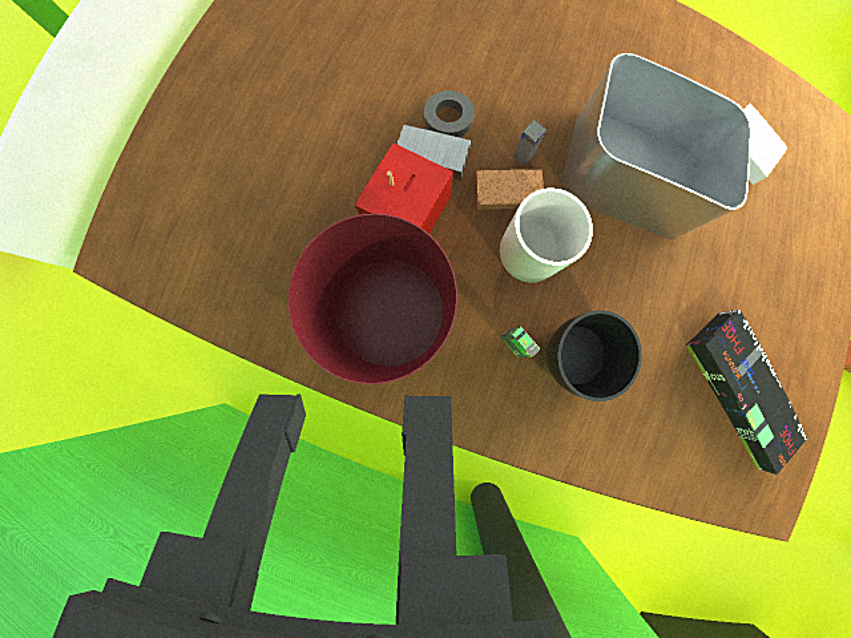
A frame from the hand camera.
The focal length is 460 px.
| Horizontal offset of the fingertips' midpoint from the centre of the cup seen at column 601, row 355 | 7.3 inches |
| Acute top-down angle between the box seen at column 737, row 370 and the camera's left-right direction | 53° |
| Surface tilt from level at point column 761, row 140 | 0° |
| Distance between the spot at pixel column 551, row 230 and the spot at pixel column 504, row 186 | 2.8 inches |
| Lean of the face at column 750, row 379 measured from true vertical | 90° |
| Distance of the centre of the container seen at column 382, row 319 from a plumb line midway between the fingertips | 2.5 inches |
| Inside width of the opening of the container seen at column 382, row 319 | 5.2 inches |
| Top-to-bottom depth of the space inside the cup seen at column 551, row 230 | 4.2 inches |
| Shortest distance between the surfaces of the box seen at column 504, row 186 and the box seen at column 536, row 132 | 0.4 inches |
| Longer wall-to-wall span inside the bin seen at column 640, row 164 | 6.6 inches |
